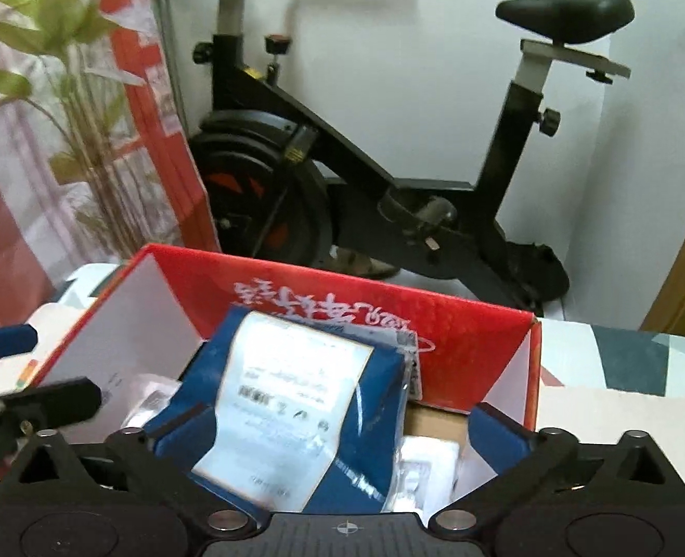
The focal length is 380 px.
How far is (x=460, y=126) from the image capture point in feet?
2.982

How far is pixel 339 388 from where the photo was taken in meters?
0.228

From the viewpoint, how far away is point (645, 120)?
0.520 m

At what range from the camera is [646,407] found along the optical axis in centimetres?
26.7

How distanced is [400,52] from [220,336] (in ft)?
2.808

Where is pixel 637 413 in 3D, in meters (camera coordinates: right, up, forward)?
(0.273, -0.116, 0.265)

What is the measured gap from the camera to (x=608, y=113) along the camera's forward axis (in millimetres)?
711

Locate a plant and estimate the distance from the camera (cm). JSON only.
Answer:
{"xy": [65, 108], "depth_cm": 43.8}

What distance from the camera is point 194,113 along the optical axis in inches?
34.97

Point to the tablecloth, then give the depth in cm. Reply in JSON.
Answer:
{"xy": [647, 420], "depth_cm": 25.8}

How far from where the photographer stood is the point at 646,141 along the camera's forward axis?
524mm

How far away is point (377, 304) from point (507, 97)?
0.559 m

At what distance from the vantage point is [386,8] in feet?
2.521

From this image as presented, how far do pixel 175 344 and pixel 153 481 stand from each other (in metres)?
0.295

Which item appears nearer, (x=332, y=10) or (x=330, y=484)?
(x=330, y=484)

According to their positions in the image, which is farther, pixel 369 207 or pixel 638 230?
pixel 369 207

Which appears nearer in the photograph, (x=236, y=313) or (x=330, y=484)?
(x=330, y=484)

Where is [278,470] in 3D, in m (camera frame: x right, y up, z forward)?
(-0.038, -0.113, 0.209)

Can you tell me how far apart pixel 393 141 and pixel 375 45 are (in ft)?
0.884
